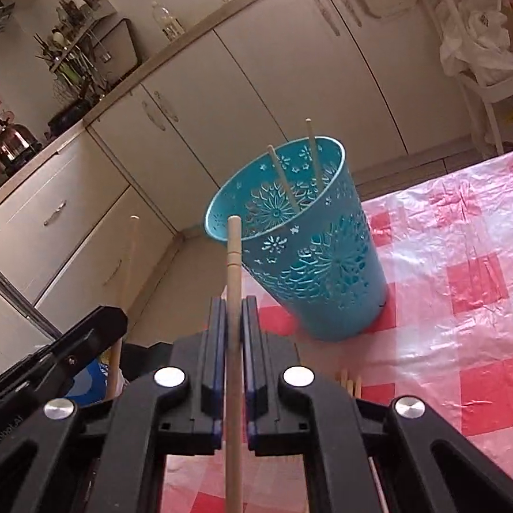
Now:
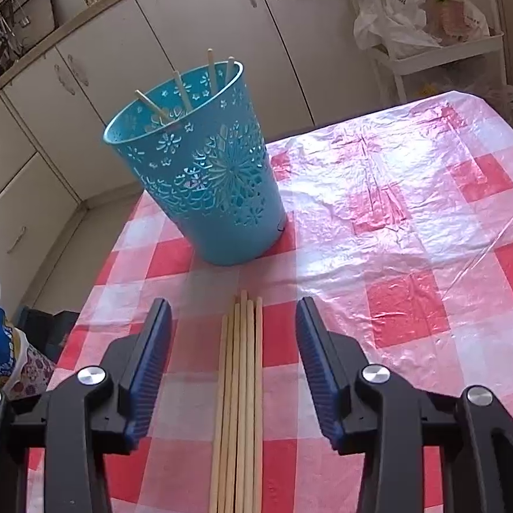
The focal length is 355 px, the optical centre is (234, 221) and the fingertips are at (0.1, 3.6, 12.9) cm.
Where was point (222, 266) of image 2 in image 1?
[324, 340]
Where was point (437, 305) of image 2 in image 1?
out of view
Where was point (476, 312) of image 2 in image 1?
out of view
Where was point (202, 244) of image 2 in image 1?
[305, 320]
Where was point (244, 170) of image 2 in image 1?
[349, 260]
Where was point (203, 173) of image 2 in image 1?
[309, 269]
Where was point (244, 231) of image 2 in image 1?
[347, 312]
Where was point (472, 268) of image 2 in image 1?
out of view
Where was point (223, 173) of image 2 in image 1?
[329, 266]
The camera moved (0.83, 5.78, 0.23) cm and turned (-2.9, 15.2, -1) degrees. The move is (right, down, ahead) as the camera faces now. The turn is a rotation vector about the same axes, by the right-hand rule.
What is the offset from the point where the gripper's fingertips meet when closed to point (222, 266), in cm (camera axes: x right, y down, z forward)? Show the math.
In image 1: (324, 340)
Lens distortion: too large to triangulate
Depth by eye ≈ 34.3 cm
Right of the camera = (x - centre x) · depth / focal length = (222 - 234) · 34.3 / 355 = -1.2 cm
Down from the camera = (y - centre y) · depth / focal length = (266 - 221) · 34.3 / 355 = 4.3 cm
Offset = (right, down, depth) - fingertips = (-1.2, 4.3, 34.3) - (0.1, 3.6, 12.9) = (-1.3, 0.7, 21.4) cm
If I closed now, would that point be between the fingertips? no
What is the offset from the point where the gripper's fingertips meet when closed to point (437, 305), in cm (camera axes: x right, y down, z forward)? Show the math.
In image 1: out of view, so can't triangulate
Depth by eye ≈ 21.7 cm
Right of the camera ≈ 14.4 cm
Down from the camera ≈ 6.0 cm
Offset = (right, down, depth) - fingertips = (14.4, 6.0, 21.7) - (0.1, 3.6, 12.9) = (14.3, 2.4, 8.8) cm
If I closed now, would that point be between the fingertips? no
